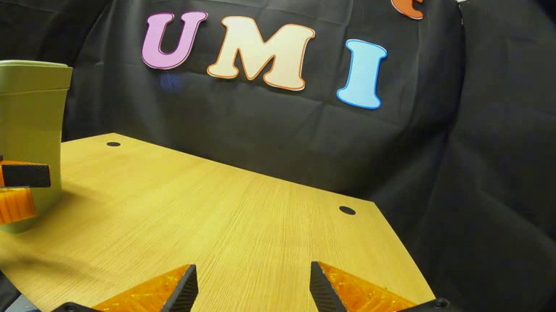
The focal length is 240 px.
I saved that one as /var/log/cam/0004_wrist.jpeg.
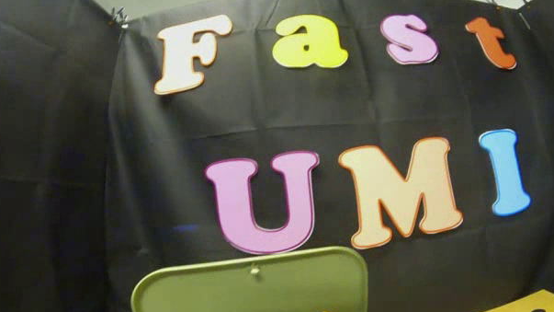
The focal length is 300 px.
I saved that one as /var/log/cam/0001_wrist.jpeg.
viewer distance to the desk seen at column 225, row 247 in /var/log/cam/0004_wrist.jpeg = 36.6 cm
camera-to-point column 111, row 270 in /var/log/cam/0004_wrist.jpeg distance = 22.1 cm
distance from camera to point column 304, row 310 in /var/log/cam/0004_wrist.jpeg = 25.5 cm
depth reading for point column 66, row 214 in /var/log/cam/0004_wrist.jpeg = 28.7 cm
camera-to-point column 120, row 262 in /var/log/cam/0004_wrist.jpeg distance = 24.3 cm
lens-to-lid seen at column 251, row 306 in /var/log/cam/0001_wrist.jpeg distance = 17.4 cm
